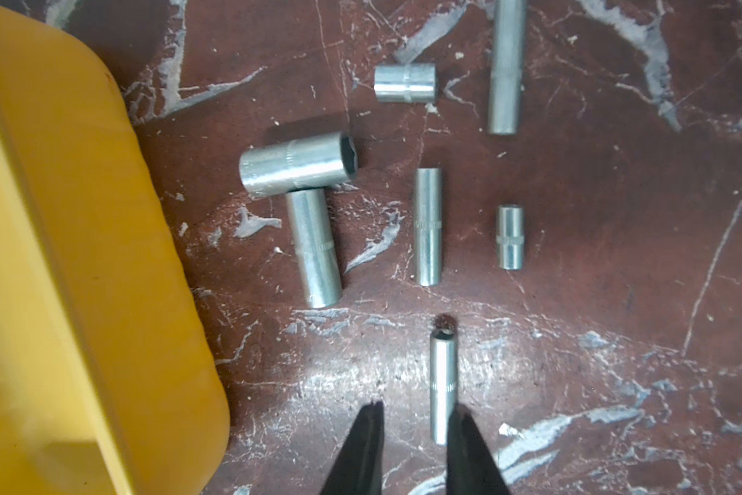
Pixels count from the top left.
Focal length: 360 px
how far to the slim steel socket at <308, 205> from the fingertips
(in mm)
Approximately 92 mm.
Forward distance along the approach axis, fingertips to the long socket at <428, 174>? (in mm)
Approximately 76 mm.
Quick one: lateral offset from the jaws to the long socket at <428, 174>? (in mm)
6 mm to the right.
In this camera frame, is the long socket at <428, 174> above or below where the gripper is pointing, i.e. should it move up or down?
Up.
